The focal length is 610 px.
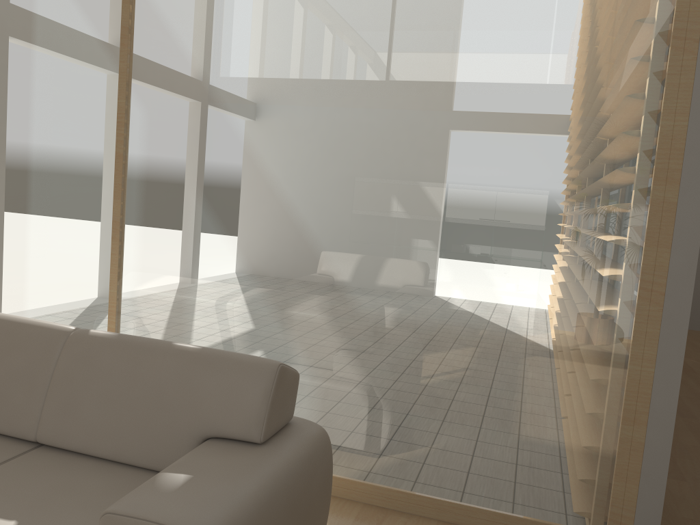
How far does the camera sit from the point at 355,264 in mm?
2840

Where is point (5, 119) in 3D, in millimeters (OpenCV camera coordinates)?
(-1941, -806, 3413)

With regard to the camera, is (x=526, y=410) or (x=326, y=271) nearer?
(x=526, y=410)

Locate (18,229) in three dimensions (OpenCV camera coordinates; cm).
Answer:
(-188, -19, 344)

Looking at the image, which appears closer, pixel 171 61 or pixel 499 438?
pixel 499 438

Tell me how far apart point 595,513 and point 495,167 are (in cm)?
155

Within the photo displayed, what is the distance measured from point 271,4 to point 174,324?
5.44 ft

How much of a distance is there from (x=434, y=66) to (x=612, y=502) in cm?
203

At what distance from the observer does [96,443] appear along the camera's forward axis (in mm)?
2183

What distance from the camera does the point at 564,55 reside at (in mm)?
2511

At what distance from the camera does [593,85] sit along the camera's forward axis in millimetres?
2486

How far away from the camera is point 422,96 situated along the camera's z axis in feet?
8.84

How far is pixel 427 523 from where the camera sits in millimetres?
2766

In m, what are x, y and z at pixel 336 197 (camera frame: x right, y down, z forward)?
(-0.06, -0.30, 2.84)

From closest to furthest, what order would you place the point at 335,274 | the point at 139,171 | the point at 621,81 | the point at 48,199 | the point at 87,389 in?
1. the point at 87,389
2. the point at 621,81
3. the point at 335,274
4. the point at 139,171
5. the point at 48,199

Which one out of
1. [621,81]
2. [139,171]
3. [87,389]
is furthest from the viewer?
[139,171]

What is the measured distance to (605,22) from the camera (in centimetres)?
246

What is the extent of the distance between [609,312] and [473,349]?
0.59m

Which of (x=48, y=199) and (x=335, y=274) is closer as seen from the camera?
(x=335, y=274)

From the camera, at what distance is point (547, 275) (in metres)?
2.59

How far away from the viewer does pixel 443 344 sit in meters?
2.74

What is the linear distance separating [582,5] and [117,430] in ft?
8.04

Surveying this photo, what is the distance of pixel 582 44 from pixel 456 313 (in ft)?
4.08
